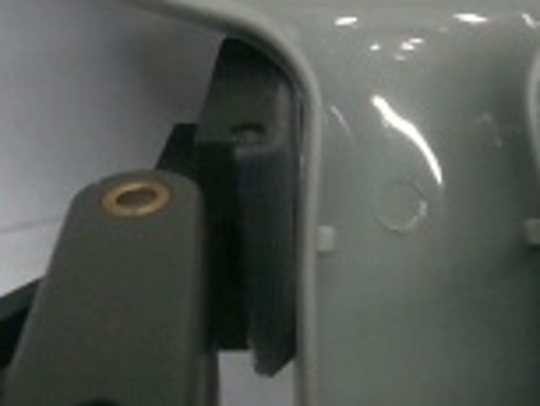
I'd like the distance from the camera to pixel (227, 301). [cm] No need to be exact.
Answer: approx. 8 cm
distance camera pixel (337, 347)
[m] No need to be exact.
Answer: approx. 0.08 m
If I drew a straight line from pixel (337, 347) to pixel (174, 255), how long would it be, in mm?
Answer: approx. 24 mm
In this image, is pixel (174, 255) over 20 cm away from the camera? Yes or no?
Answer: no
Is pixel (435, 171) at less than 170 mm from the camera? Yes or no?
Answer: yes
